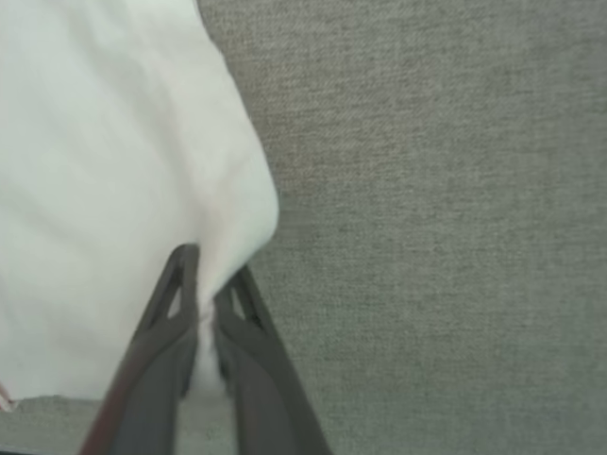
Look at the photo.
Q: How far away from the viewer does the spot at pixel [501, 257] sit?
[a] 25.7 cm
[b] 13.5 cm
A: [b]
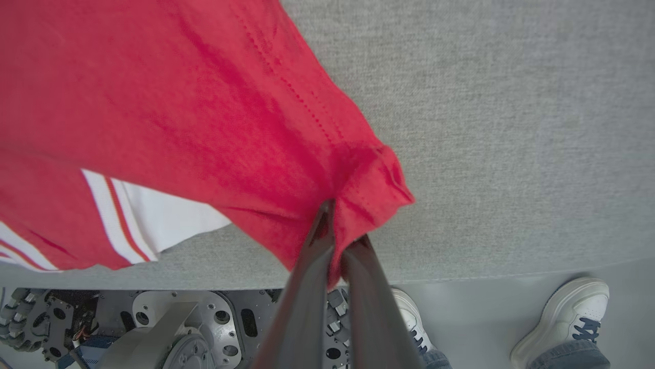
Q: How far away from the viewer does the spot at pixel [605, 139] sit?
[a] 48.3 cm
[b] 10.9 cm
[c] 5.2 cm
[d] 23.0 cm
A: [b]
